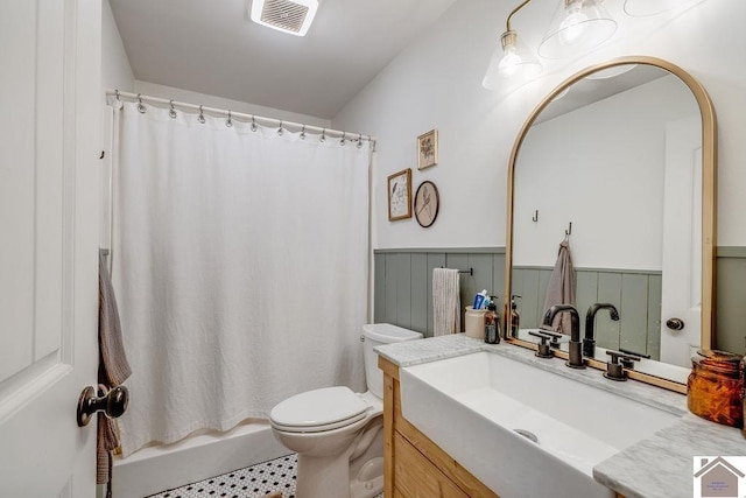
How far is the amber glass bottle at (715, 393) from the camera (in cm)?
65.2
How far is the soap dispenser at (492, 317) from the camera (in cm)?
124.4
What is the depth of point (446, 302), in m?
1.515
